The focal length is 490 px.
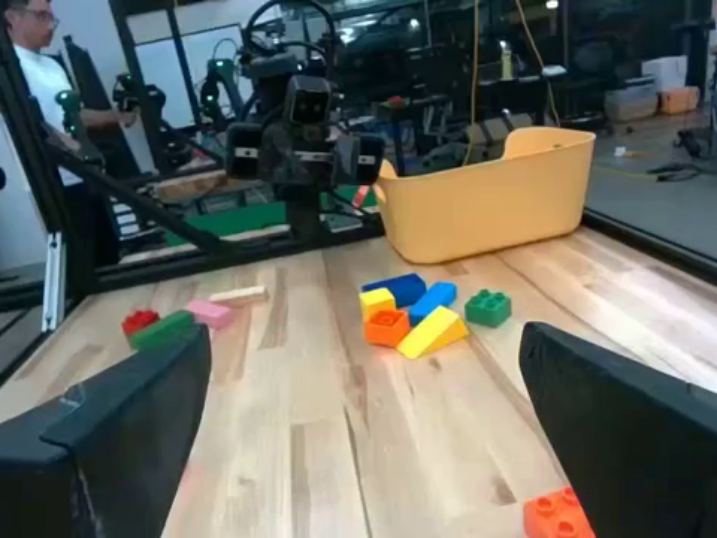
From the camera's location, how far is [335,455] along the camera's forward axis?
0.340 metres

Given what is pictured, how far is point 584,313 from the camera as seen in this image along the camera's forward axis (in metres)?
0.462

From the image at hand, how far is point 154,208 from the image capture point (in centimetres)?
70.4

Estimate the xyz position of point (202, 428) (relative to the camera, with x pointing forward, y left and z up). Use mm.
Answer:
(390, 128, -130)

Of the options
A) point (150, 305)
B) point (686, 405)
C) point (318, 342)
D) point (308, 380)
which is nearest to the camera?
point (686, 405)

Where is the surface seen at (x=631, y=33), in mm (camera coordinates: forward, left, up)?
(3865, -2118, 1833)

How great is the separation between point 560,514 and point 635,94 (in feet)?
14.961

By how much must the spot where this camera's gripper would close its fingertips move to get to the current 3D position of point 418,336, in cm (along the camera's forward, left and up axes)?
(33.9, -5.0, -4.4)

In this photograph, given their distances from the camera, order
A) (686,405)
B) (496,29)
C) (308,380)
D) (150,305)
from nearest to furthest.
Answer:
(686,405), (308,380), (150,305), (496,29)

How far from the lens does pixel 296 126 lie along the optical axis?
1.846ft

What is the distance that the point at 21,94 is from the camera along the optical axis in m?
0.622

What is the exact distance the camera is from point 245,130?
0.531 m

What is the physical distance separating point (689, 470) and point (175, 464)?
0.080 meters

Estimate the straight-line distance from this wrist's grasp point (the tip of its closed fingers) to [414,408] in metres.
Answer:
0.281

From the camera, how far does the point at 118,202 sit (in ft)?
2.388

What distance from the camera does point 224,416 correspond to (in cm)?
40.0

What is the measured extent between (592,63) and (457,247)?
405.0cm

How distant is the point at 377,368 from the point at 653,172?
3.569m

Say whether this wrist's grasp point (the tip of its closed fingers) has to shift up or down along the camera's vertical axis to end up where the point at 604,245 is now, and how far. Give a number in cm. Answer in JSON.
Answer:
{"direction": "up", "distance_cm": 4.5}

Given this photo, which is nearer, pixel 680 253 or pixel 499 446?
pixel 499 446

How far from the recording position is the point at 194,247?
795mm

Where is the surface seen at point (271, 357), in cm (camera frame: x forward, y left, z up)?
(47.4, 8.6, -8.7)

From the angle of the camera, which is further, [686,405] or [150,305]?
[150,305]

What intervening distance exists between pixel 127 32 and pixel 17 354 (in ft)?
9.477

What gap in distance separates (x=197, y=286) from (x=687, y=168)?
3.582 metres

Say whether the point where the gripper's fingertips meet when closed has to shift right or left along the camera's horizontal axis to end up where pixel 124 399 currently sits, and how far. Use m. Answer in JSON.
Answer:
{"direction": "left", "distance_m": 0.038}

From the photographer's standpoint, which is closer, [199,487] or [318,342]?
[199,487]
